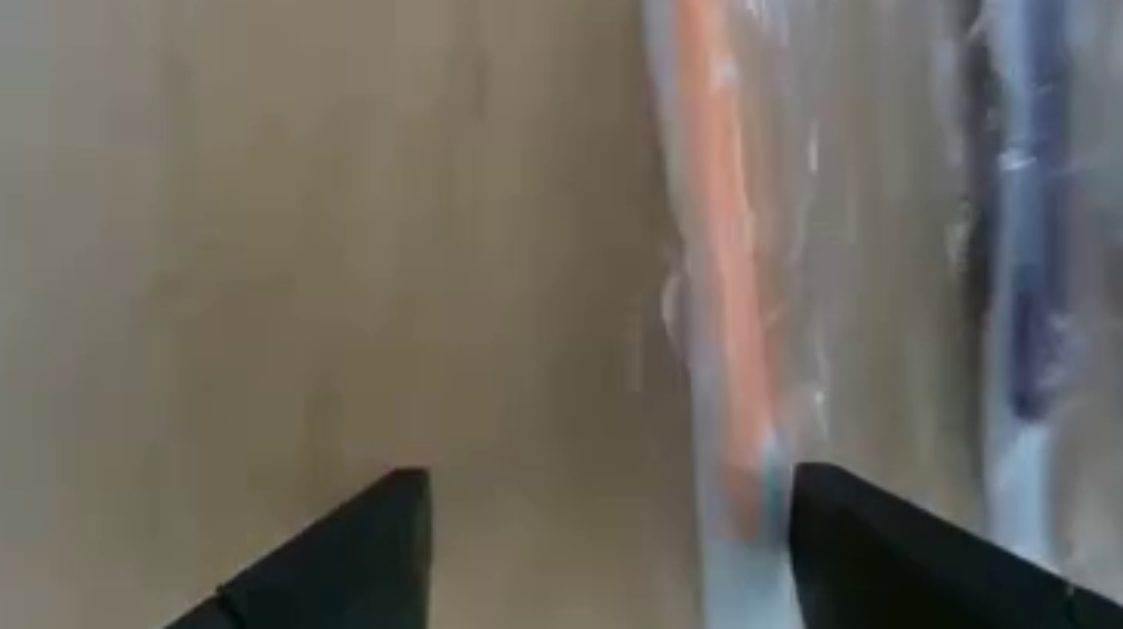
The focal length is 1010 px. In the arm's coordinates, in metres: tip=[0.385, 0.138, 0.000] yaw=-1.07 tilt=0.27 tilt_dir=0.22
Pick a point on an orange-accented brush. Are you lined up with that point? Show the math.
Orange-accented brush: at (720, 328)
Spot straight below the gripper: (631, 509)
Gap right in the picture ≈ 0.010 m
Gap up in the picture ≈ 0.020 m
Picture right, in the arm's axes = (cos(yaw), sin(yaw)) = (cos(-1.07), sin(-1.07)) = (0.480, -0.877)
Picture up, in the arm's axes = (-sin(yaw), cos(yaw)) = (0.877, 0.480)
Move = gap right * picture right + gap up * picture up = 0.010 * (0.480, -0.877) + 0.020 * (0.877, 0.480) = (0.022, 0.001) m
Target = tip + move = (0.385, 0.138) + (0.022, 0.001) = (0.407, 0.139) m
Length of the move = sqrt(0.022^2 + 0.001^2) = 0.022 m
Lined up (within 0.02 m)? 0.022 >= 0.02, so no
